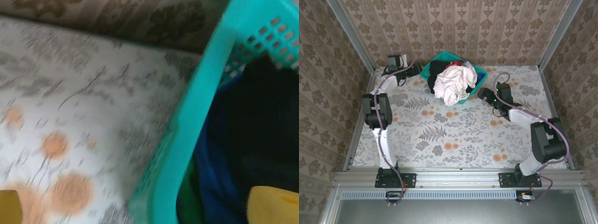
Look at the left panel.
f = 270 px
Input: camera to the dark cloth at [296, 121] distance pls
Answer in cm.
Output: about 14.5 centimetres
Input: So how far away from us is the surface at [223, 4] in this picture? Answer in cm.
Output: about 27.9 centimetres
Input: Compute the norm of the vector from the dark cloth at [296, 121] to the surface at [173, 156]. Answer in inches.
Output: about 2.6 inches
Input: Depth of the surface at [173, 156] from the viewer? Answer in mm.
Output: about 133 millimetres
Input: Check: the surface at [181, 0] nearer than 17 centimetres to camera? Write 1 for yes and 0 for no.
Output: 0
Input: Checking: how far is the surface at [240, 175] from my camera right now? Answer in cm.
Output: about 16.4 centimetres
